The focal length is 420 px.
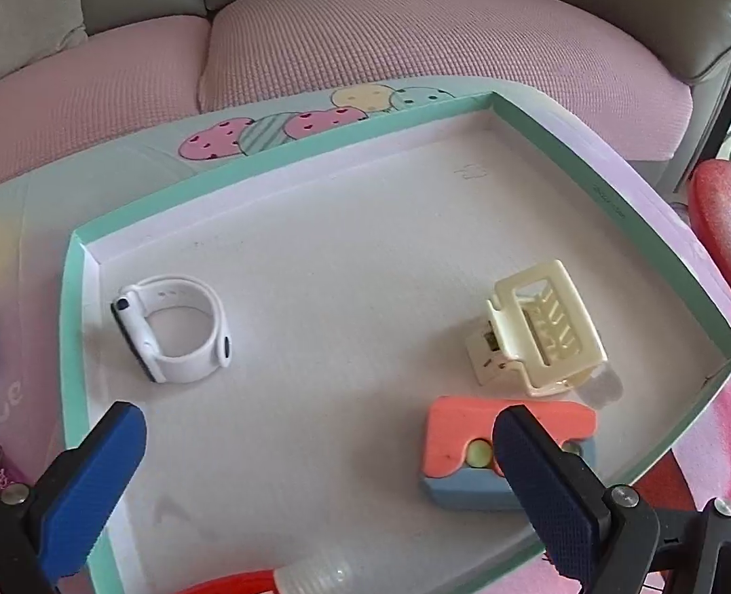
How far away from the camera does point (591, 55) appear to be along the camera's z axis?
46.5 centimetres

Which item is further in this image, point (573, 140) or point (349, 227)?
point (573, 140)

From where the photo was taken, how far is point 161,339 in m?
0.19

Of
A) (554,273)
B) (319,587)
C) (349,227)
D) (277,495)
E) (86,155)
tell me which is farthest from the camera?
(86,155)

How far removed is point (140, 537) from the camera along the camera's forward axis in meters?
0.13

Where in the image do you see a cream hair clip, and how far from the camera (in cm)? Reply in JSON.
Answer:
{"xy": [539, 328], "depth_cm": 16.4}

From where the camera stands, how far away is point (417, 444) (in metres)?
0.16

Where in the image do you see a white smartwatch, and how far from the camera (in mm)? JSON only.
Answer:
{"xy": [180, 328], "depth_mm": 192}

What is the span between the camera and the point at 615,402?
0.17 meters

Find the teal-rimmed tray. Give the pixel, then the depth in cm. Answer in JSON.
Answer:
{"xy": [75, 348], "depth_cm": 16.2}

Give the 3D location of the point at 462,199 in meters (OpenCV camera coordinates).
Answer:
(0.058, -0.057, 0.238)

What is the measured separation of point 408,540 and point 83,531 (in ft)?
0.38

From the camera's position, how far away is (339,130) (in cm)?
23.4

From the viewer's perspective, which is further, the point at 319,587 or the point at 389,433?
the point at 389,433

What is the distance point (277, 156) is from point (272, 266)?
6.7 centimetres

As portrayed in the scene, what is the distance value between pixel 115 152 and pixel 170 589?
323 millimetres

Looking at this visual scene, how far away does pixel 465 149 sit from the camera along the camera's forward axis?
265 mm

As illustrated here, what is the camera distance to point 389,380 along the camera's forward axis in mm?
176

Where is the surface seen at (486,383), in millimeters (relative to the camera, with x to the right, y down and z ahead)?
(52, 37, 171)

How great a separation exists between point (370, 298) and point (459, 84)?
0.25 meters
